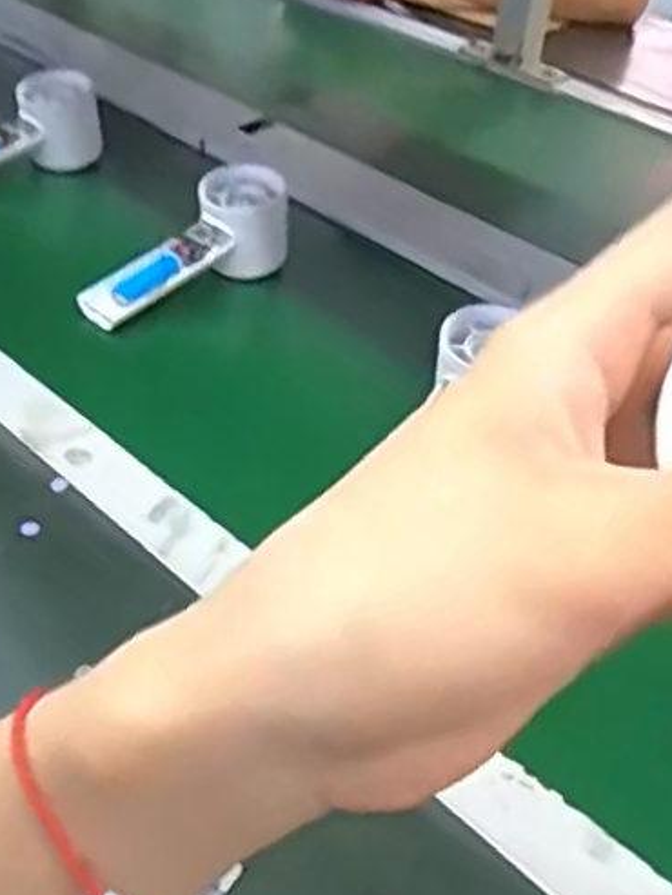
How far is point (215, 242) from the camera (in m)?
0.690
